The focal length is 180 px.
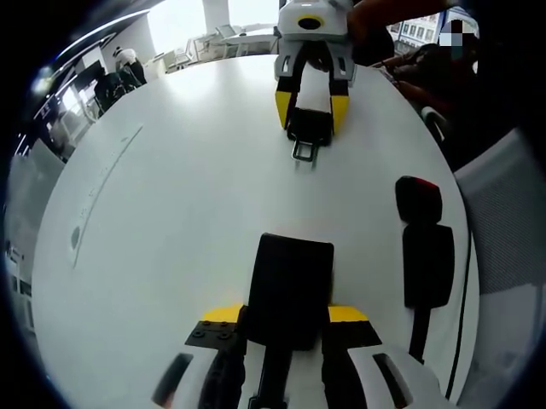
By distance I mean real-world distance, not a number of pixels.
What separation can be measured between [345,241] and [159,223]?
17.9 centimetres

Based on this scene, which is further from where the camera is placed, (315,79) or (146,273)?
(315,79)

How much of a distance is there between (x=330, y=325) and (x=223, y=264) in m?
0.095

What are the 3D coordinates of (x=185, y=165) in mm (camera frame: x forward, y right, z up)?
(186, -115, 63)

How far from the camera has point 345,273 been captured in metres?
0.133

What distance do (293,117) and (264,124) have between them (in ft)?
0.154

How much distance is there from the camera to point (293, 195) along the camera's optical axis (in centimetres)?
16.5

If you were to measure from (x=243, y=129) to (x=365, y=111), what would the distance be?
0.656 ft

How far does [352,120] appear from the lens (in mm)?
221

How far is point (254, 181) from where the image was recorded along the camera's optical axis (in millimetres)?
172

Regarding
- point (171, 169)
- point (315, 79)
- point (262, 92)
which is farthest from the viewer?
point (315, 79)

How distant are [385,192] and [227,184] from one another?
16.2 cm

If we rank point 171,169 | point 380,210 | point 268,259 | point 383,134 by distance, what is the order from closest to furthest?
point 268,259 < point 380,210 < point 171,169 < point 383,134

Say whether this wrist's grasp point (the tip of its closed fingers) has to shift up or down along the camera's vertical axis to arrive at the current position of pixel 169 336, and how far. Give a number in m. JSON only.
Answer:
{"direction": "down", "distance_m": 0.043}

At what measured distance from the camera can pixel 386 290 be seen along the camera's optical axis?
12.5 centimetres

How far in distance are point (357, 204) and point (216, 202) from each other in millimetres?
134

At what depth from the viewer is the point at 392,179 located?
0.174 meters

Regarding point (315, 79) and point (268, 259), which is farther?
point (315, 79)

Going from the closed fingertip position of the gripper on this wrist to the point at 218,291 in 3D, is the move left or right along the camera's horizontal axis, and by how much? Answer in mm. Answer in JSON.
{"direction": "left", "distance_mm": 53}

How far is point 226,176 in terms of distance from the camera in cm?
17.6

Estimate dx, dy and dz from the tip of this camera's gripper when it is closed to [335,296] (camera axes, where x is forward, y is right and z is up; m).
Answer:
(0.010, 0.038, -0.001)

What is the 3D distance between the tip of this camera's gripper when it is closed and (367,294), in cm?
6.6

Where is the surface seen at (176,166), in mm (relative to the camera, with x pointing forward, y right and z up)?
(186, -129, 64)

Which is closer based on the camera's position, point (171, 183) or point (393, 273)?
point (393, 273)

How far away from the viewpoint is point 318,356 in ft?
0.344

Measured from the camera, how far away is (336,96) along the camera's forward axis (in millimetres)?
165

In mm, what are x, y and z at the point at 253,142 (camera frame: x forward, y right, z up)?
(197, -34, 89)
